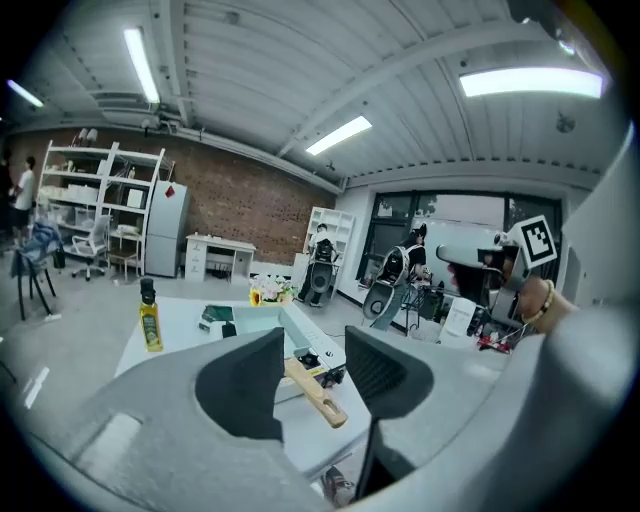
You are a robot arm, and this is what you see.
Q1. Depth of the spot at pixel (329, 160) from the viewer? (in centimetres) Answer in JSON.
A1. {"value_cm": 302.3}

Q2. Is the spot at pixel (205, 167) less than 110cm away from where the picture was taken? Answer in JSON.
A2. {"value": false}

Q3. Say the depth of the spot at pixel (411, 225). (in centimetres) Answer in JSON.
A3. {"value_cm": 274.5}

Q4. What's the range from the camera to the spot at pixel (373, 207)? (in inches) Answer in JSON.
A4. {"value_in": 135.7}

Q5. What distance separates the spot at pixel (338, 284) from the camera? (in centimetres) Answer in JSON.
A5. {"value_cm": 363.7}

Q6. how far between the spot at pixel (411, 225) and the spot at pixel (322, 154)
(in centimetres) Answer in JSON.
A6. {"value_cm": 235.1}

